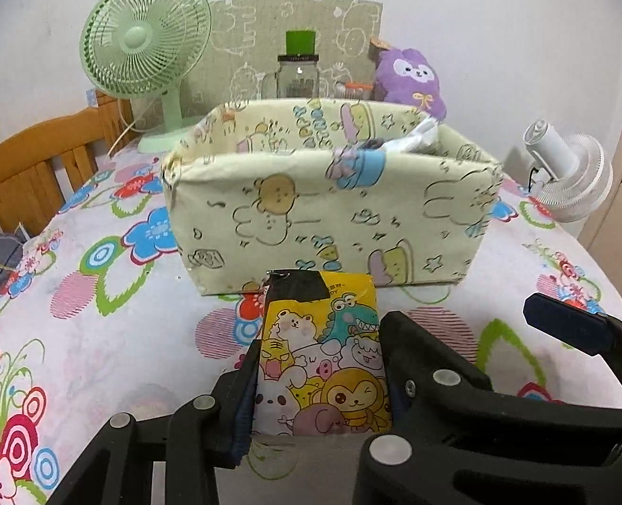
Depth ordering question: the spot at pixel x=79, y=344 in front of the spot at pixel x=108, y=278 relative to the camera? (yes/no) yes
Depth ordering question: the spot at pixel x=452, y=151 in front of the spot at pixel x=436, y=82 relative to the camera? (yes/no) yes
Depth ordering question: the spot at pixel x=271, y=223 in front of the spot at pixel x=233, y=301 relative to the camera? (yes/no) yes
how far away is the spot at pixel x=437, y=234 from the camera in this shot Around 16.6cm.
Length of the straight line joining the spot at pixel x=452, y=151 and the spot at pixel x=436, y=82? Approximately 43.2cm.
